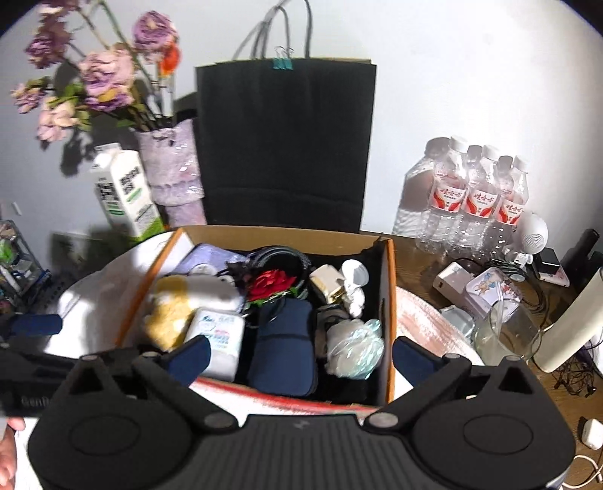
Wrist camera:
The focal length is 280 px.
[request] Please tell me the depth of the point at 349,348 as seen from the camera.
[reply] approx. 0.268 m
[request] Looking at this photo, what's the depth of the point at 98,175?
[reply] approx. 0.373 m
[request] How far is the point at 466,78 from the point at 295,132?
[reply] approx. 0.283 m
[request] I'd like to know which is nearer the camera: the point at 511,450 or the point at 318,194.
[reply] the point at 511,450
[request] Work out how far the point at 213,132 is from the camera's viewpoint.
[reply] approx. 0.362 m
[request] Now find how far the point at 318,194 is from the point at 349,348.
[reply] approx. 0.230 m
[request] distance from the point at 98,175 to the point at 511,450?
[reply] approx. 0.562 m
